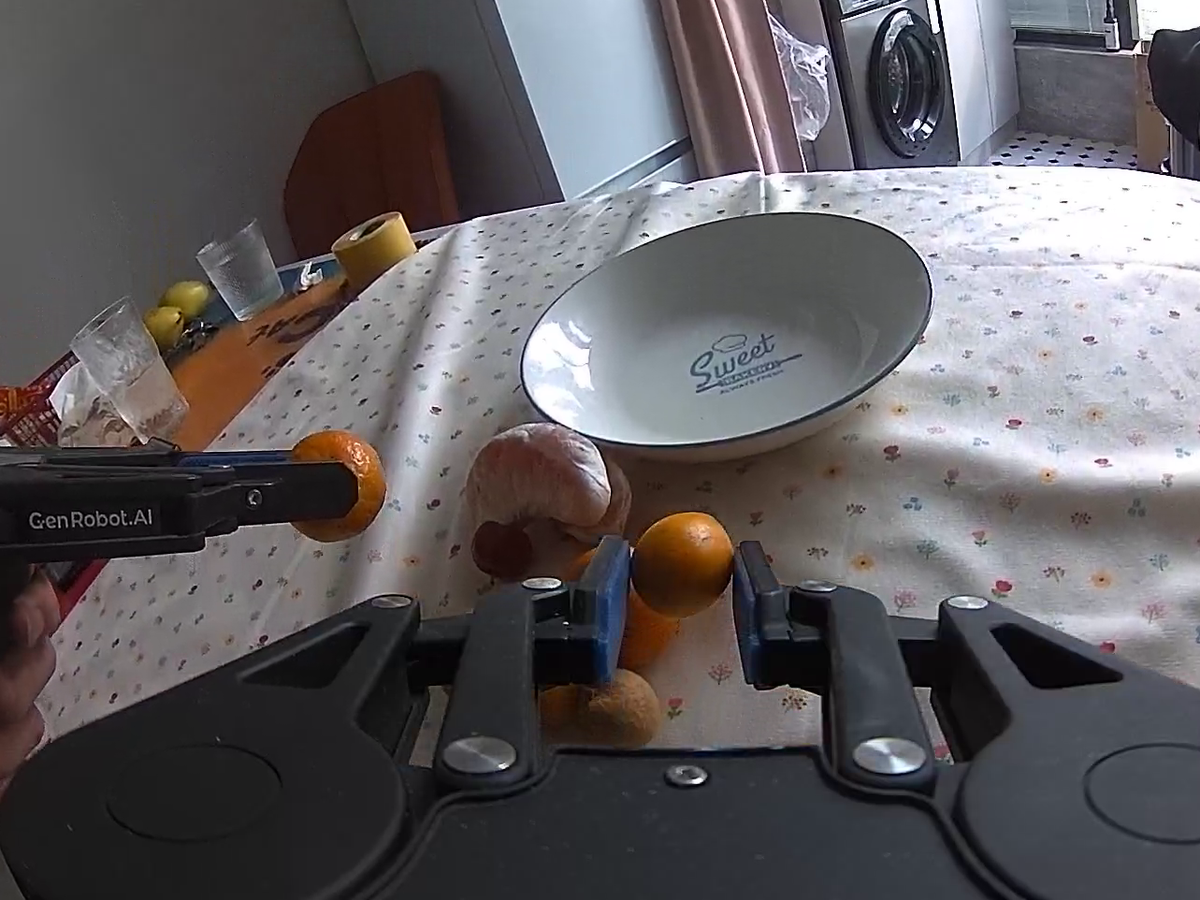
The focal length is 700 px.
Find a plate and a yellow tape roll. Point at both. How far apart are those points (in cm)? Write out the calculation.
Plate: at (873, 267), depth ≈ 36.0 cm
Yellow tape roll: at (374, 243), depth ≈ 62.7 cm
Difference across the image ≈ 41.2 cm
Depth difference = 62.7 - 36.0 = 26.7 cm
Total distance = √(difference across the image² + depth difference²) = √(41.2² + 26.7²) = 49.1 cm
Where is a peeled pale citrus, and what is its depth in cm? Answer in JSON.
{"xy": [541, 477], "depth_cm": 27.4}
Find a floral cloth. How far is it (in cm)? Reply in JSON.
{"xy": [1088, 379], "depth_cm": 28.5}
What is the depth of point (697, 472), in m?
0.31
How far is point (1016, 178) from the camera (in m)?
0.48
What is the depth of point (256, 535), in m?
0.35
